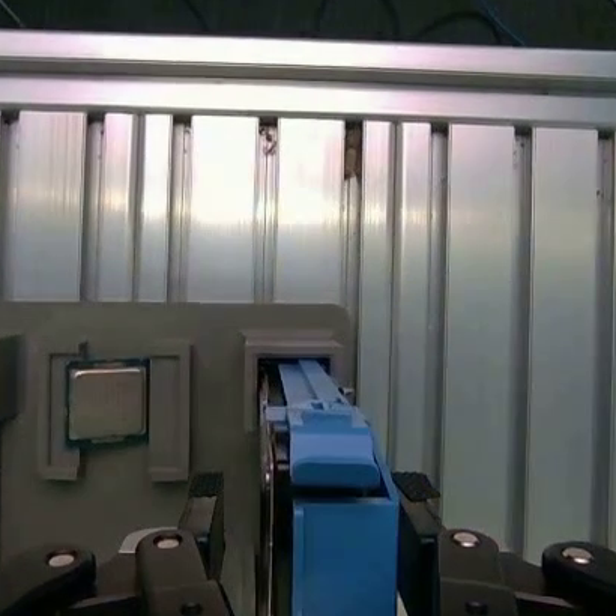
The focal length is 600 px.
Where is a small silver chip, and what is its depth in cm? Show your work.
Location: (107, 395)
Opposite edges: (68, 403), (146, 403)
Span in pixels = 146 − 68 = 78 px
Real span ≈ 3.3 cm
Depth = focal length × real span / span in pixels = 600 × 3.3 / 78 = 25.4 cm
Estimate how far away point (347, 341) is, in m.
0.268
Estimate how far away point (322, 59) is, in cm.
27.7
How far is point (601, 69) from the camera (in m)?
0.278
